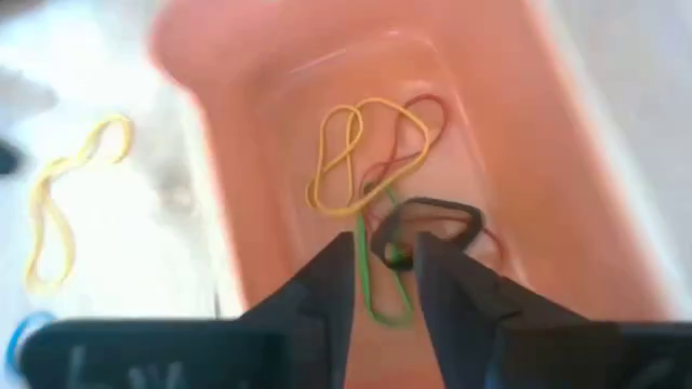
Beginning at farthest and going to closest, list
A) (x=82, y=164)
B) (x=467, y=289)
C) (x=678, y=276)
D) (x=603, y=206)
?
(x=82, y=164)
(x=678, y=276)
(x=603, y=206)
(x=467, y=289)

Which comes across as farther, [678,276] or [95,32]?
[95,32]

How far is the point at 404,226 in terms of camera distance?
18.8 cm

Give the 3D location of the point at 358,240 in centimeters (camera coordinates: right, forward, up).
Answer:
(0.8, 19.4, -2.5)

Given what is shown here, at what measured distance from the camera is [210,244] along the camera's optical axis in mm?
214

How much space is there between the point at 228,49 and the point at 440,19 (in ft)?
0.367

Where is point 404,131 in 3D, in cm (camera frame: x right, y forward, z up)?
(3.4, 19.6, 3.5)

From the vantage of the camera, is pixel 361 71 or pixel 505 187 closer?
pixel 505 187

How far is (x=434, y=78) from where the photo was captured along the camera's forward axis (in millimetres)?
197

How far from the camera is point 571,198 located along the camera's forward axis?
0.125 metres

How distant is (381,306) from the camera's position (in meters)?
0.188

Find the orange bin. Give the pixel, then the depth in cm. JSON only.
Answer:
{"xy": [562, 162], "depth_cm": 12.4}

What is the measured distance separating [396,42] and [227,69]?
0.314 ft

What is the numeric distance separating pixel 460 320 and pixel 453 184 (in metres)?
0.123

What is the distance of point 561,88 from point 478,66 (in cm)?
6.1

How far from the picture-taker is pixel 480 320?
66 millimetres

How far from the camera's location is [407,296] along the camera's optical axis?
0.608ft

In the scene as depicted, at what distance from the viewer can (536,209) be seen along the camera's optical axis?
0.153 meters
